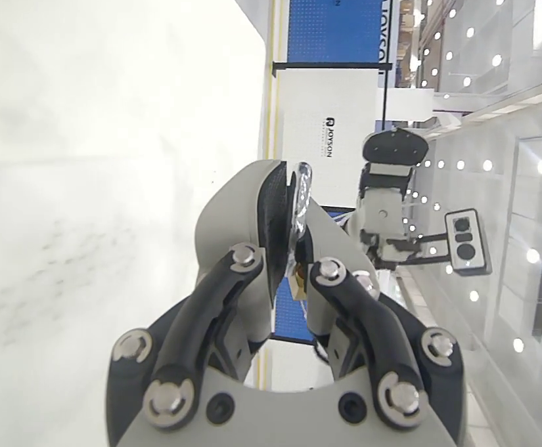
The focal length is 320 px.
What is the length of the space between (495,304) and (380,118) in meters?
5.080

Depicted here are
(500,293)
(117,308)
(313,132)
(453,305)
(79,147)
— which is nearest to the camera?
(79,147)

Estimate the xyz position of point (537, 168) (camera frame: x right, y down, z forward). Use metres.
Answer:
(4.853, -0.974, 5.186)

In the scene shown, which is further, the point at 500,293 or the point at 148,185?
the point at 500,293

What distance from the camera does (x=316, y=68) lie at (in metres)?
3.041

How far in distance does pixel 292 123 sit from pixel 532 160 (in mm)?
4944

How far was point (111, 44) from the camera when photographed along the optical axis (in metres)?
0.254

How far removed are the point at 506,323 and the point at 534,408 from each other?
1.405 m

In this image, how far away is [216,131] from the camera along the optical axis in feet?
1.561

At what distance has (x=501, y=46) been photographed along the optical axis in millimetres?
5122

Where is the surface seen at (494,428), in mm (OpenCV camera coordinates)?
(4171, 3891, 5691)

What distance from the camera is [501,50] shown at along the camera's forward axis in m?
5.136

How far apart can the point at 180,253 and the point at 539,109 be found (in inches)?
273.79

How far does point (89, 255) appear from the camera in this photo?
0.270 m

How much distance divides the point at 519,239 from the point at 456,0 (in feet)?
16.353

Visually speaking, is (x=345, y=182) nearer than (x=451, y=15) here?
Yes

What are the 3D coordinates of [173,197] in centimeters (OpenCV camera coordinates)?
(-11.7, -3.1, 38.6)

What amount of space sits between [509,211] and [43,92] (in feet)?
23.287

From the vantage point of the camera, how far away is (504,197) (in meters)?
5.592

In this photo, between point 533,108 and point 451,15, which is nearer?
point 533,108

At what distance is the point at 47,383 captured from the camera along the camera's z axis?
0.251 m

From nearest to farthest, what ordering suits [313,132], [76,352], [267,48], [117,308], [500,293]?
[76,352] → [117,308] → [267,48] → [313,132] → [500,293]

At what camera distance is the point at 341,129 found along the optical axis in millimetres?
3120
